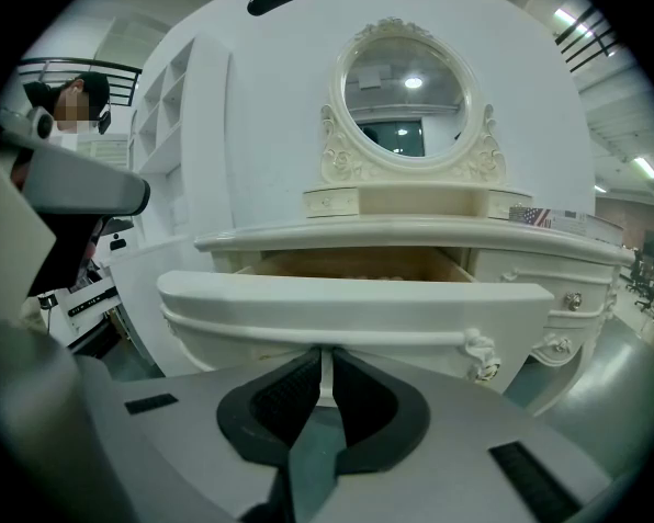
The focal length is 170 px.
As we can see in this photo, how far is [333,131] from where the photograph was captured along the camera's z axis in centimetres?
51.3

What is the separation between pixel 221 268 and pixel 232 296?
254 millimetres

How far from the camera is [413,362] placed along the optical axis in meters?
0.095

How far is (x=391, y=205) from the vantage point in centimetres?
49.3

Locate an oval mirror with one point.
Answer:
(403,89)

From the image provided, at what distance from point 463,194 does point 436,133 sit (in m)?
3.489

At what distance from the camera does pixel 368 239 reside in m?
0.186

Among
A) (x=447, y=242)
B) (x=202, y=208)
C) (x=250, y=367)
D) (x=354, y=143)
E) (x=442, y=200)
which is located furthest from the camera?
(x=202, y=208)

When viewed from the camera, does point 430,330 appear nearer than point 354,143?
Yes

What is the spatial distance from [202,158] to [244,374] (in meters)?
0.901

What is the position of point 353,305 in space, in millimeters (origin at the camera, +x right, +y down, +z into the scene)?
(16, 26, 96)

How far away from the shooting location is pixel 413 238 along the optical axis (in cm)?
17.4

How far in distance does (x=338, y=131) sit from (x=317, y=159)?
13.5 centimetres

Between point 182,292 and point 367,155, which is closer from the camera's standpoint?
point 182,292

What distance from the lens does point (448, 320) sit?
0.285ft

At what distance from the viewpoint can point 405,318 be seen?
9.3cm

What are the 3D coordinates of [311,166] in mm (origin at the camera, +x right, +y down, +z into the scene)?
(-63, -382, 611)

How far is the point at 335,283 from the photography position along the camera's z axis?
0.109 meters
